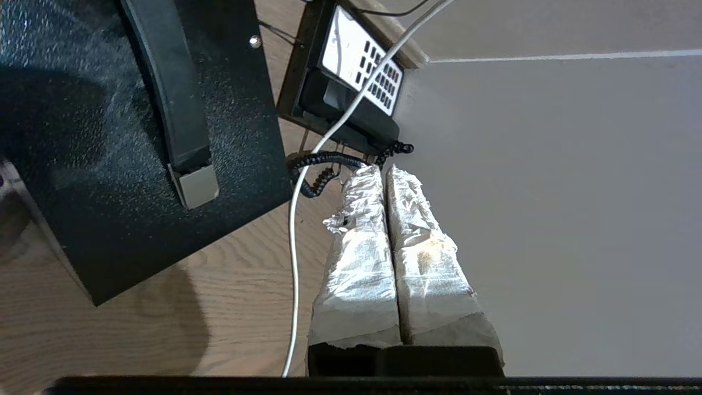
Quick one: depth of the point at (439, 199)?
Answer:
From where the picture was taken, the point at (439, 199) is about 492 millimeters away.
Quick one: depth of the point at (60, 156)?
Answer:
From where the picture was taken, the point at (60, 156) is about 181 millimeters away.
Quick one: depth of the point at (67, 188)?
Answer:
From where the picture was taken, the point at (67, 188) is about 186 millimeters away.
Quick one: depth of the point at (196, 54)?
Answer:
From where the picture was taken, the point at (196, 54) is about 218 millimeters away.
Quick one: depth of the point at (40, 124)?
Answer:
From where the picture was taken, the point at (40, 124) is about 173 millimeters away.
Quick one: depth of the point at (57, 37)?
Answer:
From where the picture was taken, the point at (57, 37) is about 170 millimeters away.
